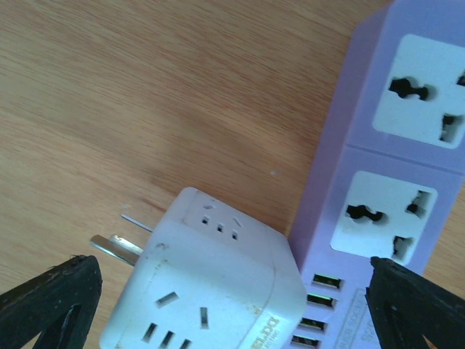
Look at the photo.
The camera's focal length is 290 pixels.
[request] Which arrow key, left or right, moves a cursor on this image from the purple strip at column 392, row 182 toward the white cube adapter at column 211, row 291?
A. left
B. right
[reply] A.
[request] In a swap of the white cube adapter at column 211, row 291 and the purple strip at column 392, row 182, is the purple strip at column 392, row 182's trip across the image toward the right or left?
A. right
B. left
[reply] B.
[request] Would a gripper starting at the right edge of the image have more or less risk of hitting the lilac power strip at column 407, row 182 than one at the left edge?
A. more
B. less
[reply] A.
